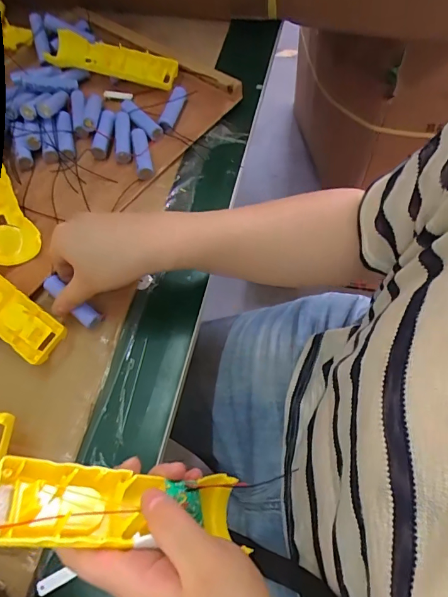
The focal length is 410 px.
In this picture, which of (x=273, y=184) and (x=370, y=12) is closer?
(x=370, y=12)

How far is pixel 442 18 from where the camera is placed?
60.7 centimetres

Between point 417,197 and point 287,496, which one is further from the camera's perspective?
point 287,496

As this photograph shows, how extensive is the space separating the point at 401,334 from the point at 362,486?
94mm

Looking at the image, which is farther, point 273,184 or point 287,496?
point 273,184

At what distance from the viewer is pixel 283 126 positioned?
161.1 centimetres

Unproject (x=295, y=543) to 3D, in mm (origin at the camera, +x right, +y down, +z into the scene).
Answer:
(66, 227, 378)

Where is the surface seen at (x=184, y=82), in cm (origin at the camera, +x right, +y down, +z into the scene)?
(-5.3, -28.7, 54.2)

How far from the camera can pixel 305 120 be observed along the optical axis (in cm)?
125.5

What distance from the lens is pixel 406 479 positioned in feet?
0.71

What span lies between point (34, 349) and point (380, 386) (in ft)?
0.96

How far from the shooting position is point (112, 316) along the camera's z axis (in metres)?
0.40

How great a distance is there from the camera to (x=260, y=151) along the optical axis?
5.023 feet

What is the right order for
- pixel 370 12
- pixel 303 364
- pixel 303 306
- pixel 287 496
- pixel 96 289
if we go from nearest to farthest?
pixel 96 289 < pixel 287 496 < pixel 303 364 < pixel 303 306 < pixel 370 12

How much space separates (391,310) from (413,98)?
0.83 meters

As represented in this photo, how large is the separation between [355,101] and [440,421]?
3.116 ft

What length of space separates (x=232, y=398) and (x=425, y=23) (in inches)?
24.54

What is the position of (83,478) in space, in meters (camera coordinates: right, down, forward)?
(-0.084, 0.107, 0.243)

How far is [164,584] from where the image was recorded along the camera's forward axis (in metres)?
0.22

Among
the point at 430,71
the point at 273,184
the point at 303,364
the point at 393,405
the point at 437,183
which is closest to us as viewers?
the point at 393,405

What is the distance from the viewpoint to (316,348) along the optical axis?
0.46m

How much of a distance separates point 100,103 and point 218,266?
11.49 inches

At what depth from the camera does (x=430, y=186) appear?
0.905 feet
